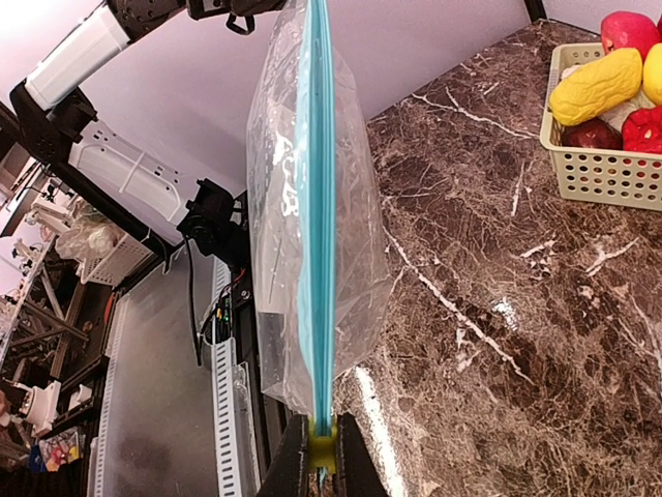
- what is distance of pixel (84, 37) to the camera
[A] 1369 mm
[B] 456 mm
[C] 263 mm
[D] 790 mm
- [C] 263 mm
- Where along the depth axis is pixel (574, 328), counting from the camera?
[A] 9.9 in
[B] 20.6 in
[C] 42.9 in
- [A] 9.9 in
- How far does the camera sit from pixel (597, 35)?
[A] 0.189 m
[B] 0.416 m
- [B] 0.416 m
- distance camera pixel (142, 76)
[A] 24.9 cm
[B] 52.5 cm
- [B] 52.5 cm
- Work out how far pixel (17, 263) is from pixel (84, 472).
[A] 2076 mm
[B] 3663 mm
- [B] 3663 mm
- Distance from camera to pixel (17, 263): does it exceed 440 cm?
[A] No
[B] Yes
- [A] No
